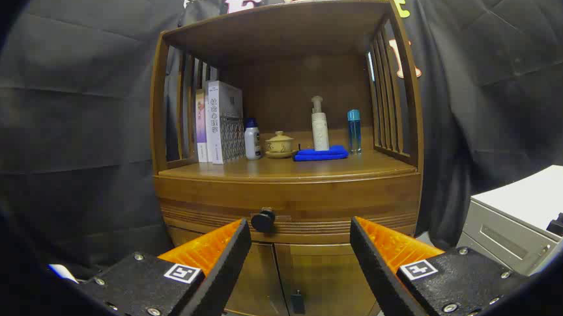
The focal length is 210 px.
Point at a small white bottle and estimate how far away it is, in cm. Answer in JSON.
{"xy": [318, 117], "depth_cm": 61.7}
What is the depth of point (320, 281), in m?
0.334
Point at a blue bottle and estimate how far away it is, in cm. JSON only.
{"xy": [352, 112], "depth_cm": 58.8}
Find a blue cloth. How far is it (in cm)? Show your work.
Position in the image: (335, 153)
Edge pixels: (293, 155), (347, 151)
Apparent size = √((347 − 293)² + (155 − 151)²) = 54 px
True size ≈ 13.6 cm
Depth = focal length × true size / apparent size = 210 × 13.6 / 54 = 52.9 cm
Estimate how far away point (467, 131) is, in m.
0.834
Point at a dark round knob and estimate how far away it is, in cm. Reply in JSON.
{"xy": [262, 219], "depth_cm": 31.1}
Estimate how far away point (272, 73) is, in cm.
71.7
